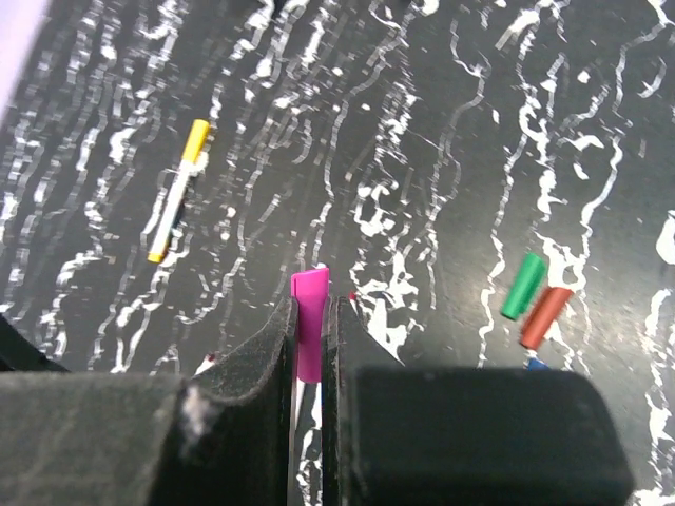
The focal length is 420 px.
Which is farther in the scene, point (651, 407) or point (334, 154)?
point (334, 154)

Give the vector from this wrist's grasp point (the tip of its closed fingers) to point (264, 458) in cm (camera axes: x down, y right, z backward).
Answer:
(1.4, -0.3, 8.6)

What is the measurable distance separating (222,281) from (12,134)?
426 mm

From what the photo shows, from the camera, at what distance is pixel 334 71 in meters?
0.358

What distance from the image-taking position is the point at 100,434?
0.031m

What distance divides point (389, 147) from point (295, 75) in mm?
124

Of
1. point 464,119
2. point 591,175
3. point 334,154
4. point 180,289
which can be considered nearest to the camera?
point 591,175

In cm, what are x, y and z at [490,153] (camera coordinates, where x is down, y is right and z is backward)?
(-7.2, 10.7, -28.9)

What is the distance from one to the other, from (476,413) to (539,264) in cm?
24.6

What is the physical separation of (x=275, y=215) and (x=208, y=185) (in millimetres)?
85

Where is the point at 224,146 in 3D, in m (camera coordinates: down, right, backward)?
(-0.104, -0.107, -0.389)

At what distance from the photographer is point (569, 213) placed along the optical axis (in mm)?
260

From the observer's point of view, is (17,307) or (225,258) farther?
(17,307)

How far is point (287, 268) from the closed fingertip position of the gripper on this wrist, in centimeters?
18.6

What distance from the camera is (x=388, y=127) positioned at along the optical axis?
0.325m

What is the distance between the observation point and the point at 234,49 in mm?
414

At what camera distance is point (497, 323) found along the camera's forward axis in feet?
0.862

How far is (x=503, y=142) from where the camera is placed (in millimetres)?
287

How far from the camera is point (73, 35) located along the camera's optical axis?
1.772 ft

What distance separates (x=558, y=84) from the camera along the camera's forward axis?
28.1 centimetres

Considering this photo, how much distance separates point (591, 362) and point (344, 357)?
0.698 ft

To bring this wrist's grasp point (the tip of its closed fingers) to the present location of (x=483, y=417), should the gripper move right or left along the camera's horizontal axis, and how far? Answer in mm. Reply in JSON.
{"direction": "right", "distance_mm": 19}

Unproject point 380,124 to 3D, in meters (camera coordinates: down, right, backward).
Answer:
(-0.105, 0.033, -0.328)

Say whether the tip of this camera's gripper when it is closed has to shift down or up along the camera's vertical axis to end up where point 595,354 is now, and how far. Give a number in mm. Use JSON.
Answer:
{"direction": "down", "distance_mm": 40}

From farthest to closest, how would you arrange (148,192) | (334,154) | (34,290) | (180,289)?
(34,290), (148,192), (180,289), (334,154)

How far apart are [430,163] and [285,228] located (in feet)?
0.412

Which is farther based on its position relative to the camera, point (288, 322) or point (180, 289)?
point (180, 289)
